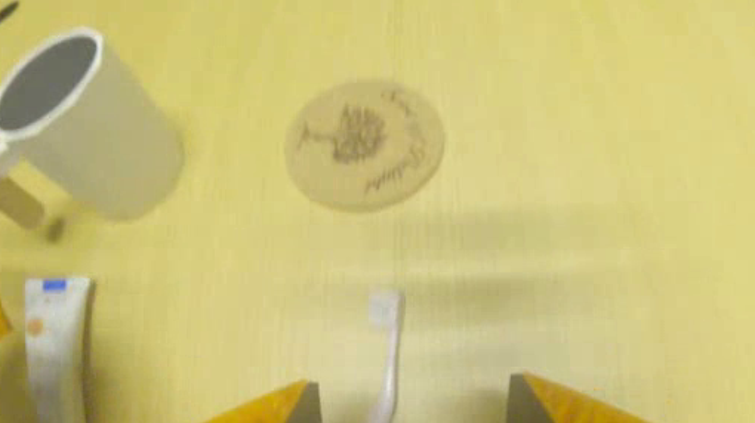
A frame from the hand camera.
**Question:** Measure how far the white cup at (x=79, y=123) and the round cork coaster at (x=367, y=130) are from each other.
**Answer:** 0.165 m

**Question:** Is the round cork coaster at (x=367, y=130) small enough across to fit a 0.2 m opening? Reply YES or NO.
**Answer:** YES

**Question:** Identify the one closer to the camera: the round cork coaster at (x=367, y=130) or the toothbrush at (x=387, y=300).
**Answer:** The toothbrush

